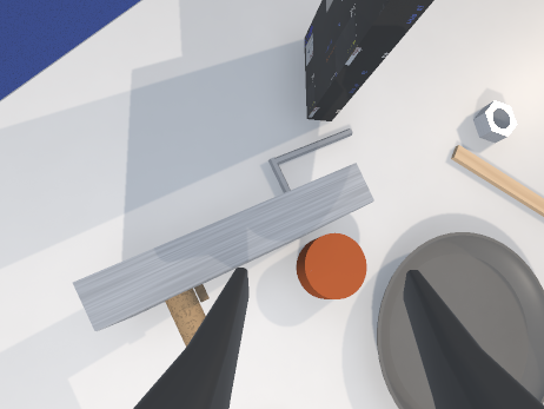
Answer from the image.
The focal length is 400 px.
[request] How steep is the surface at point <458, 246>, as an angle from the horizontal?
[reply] 34 degrees
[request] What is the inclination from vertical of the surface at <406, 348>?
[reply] 90 degrees
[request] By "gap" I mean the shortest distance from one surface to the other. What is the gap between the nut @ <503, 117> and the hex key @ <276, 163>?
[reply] 133 mm
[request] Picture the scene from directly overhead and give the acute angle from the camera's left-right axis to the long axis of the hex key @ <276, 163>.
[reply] 26 degrees
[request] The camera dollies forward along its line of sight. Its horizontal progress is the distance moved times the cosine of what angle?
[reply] 73 degrees
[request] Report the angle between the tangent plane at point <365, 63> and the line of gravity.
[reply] 0 degrees
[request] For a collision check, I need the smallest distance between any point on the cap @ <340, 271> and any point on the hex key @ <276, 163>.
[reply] 43 mm
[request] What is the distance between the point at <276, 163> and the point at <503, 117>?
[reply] 233 mm
